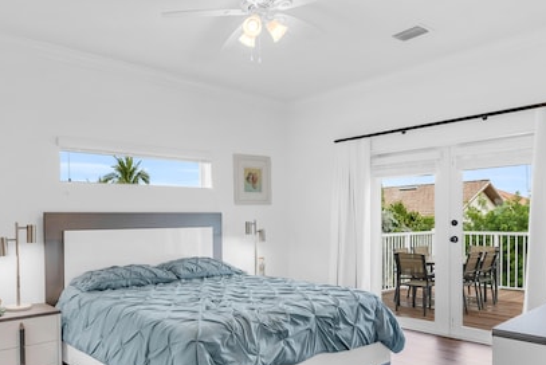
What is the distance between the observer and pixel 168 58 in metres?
4.40

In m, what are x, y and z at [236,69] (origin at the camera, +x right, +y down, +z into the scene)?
(-0.40, -1.18, 4.85)

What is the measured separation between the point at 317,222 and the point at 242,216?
3.22 ft

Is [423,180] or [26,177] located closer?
[26,177]

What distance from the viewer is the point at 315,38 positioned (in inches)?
160

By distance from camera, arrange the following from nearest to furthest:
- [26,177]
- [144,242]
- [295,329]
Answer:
[295,329]
[26,177]
[144,242]

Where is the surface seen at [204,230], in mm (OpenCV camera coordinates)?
(-783, 542, 5068)

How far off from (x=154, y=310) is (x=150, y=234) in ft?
5.82

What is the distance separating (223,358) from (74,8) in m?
2.70

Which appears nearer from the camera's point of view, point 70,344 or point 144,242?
point 70,344

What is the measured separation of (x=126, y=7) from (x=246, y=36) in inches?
38.9

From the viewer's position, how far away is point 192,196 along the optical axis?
509 cm

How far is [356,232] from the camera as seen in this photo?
17.6 ft

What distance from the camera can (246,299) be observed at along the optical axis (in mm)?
3256

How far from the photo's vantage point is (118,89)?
178 inches

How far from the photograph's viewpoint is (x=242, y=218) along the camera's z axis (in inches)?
220

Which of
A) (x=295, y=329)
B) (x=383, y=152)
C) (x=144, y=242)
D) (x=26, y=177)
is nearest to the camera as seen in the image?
(x=295, y=329)

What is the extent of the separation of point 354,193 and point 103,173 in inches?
111

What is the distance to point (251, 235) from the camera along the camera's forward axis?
5671 mm

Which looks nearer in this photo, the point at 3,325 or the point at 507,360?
the point at 507,360

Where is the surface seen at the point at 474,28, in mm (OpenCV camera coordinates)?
(1629, -1248, 4075)

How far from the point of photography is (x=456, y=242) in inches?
189

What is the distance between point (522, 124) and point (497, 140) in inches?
10.4
